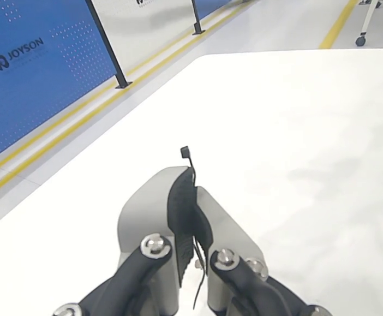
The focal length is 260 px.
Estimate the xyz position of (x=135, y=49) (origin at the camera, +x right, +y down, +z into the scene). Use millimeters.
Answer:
(-551, -1056, 2647)

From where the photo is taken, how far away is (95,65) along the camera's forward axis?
7.534ft

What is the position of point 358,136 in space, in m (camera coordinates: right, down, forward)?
(0.225, -0.029, 0.355)

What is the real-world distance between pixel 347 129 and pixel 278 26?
9.392 ft

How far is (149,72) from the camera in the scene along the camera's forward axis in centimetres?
275.1

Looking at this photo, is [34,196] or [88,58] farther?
[88,58]

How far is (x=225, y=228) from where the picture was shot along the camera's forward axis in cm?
10.1

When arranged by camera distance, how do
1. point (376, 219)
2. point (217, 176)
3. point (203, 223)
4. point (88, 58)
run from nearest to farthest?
1. point (203, 223)
2. point (376, 219)
3. point (217, 176)
4. point (88, 58)

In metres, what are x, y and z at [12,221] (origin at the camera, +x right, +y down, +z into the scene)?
(-0.291, 0.102, 0.403)

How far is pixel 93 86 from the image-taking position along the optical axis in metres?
2.331

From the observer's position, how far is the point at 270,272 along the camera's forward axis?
242 millimetres

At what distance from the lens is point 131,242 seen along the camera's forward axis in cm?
9.3

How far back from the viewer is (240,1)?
13.513ft

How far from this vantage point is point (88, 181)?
43.5cm

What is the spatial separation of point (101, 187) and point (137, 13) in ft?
8.615

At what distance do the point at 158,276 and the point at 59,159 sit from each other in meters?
1.988

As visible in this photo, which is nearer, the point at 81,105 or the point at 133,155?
the point at 133,155

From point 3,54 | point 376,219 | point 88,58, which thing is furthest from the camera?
point 88,58

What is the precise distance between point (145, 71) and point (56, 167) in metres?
1.488

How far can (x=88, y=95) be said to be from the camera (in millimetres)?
2368

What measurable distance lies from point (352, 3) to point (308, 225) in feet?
10.943

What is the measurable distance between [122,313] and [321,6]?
362.0 cm

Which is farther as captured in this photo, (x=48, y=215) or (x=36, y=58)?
(x=36, y=58)
